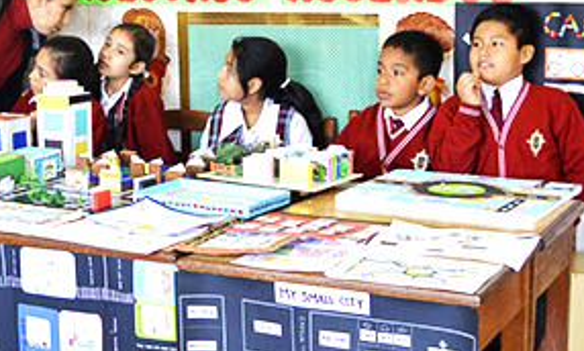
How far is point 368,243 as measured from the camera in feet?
8.88

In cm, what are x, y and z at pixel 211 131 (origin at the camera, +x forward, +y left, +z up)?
(404, 27, 15)

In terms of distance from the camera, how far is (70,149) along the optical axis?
3578 mm

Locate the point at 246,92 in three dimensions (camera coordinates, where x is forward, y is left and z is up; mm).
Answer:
(3969, 151, 271)

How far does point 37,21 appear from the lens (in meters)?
4.44

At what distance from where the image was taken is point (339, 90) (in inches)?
160

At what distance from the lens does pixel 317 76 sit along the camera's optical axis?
4086 millimetres

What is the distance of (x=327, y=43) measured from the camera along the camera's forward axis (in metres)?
4.05

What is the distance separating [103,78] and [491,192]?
1679 millimetres

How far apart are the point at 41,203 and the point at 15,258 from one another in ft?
1.03

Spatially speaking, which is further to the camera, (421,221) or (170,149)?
(170,149)

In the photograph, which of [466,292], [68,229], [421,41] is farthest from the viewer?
[421,41]

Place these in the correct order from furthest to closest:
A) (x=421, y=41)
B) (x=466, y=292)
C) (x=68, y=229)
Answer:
(x=421, y=41) > (x=68, y=229) > (x=466, y=292)

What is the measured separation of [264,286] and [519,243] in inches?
22.2

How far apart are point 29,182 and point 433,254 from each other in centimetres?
125

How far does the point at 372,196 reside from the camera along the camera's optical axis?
308 centimetres

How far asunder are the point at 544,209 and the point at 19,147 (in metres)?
1.56

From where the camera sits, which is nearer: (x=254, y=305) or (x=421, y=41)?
(x=254, y=305)

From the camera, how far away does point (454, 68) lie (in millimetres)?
3858

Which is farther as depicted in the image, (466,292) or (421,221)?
(421,221)

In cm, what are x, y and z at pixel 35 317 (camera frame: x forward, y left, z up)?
(285, 61, -34)

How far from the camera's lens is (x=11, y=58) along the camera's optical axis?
4.54m

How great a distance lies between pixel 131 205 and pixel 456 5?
1.32 metres
